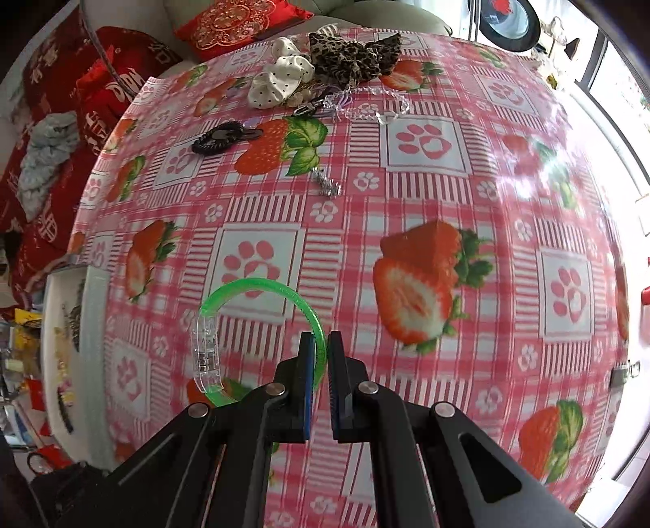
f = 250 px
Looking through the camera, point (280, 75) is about 19.3 centimeters away.
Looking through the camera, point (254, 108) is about 23.1 centimeters away.
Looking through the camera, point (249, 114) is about 23.0 centimeters away.
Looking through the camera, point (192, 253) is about 19.4 centimeters away.
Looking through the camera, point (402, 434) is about 4.8 centimeters away.
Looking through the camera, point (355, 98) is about 20.3 centimeters away.
